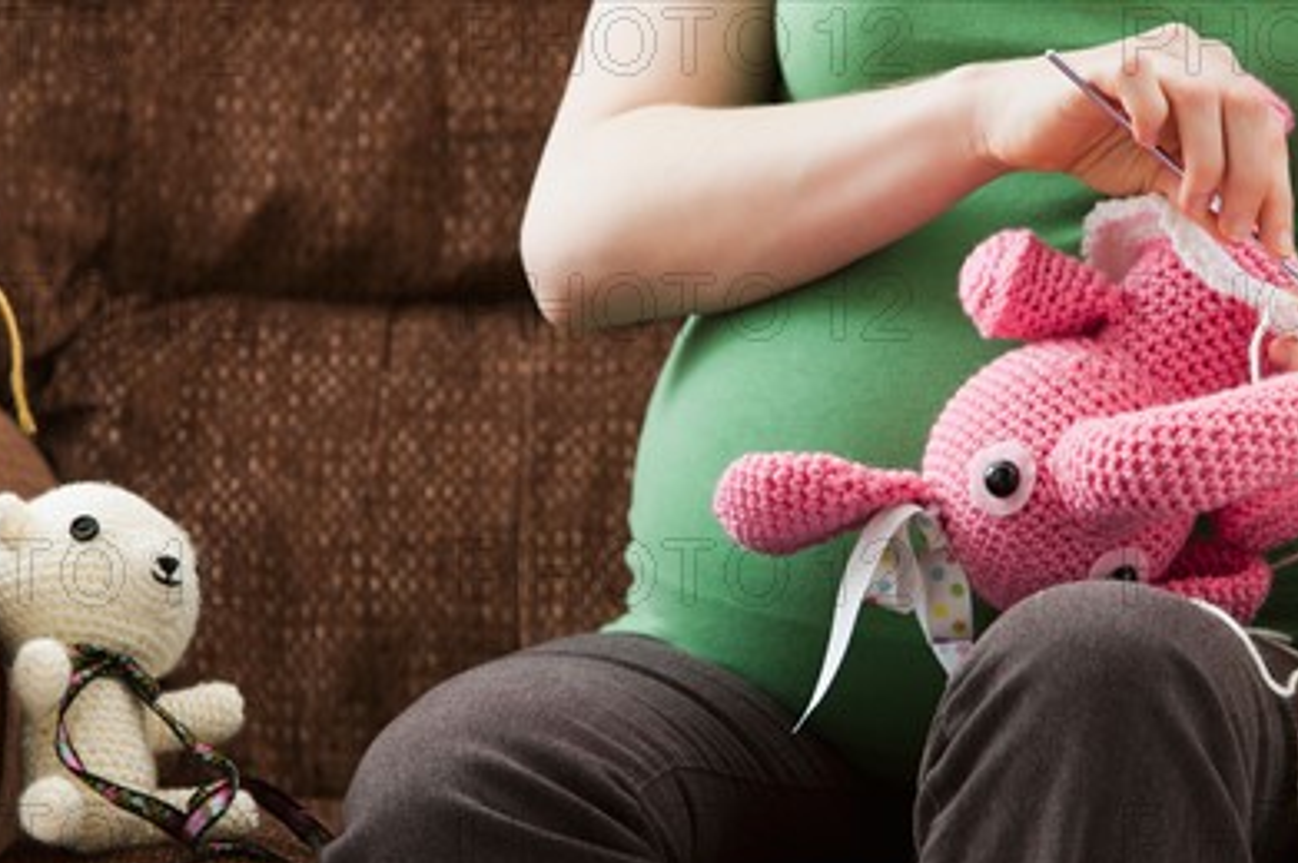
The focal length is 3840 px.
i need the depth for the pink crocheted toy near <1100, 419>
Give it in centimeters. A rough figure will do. Approx. 194 cm.
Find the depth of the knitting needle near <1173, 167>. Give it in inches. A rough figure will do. Approx. 78 in.
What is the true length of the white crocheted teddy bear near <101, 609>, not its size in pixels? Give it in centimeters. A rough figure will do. Approx. 21 cm.
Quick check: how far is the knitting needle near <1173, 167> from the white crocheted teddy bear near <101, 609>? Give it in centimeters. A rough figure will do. Approx. 69 cm.
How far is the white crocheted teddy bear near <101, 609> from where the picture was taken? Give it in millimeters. Approx. 2247 mm.
